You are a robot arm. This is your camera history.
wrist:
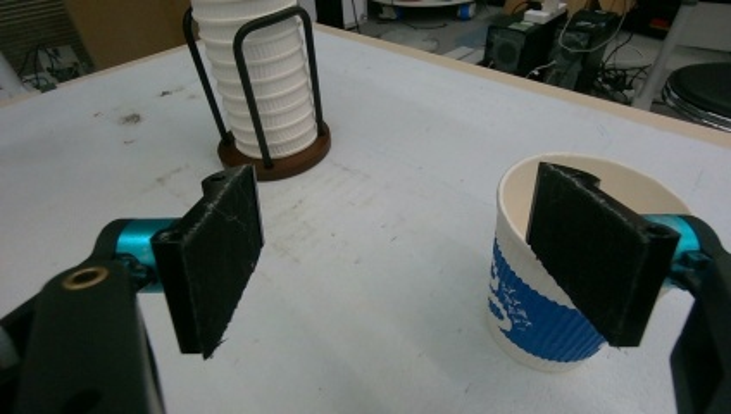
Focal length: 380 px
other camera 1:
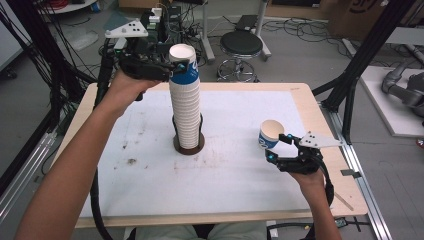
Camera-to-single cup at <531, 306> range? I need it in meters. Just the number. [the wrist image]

0.159

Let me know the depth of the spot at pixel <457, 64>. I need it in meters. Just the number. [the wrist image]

0.498

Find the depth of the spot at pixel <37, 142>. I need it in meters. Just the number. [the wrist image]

0.404

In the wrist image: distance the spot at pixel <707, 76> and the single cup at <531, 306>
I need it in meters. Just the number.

1.118

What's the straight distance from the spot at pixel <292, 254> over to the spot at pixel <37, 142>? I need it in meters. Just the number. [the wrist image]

0.352

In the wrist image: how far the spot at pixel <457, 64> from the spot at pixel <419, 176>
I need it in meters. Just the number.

0.253

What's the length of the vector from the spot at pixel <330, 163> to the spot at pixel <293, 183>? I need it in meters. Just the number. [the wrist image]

0.040

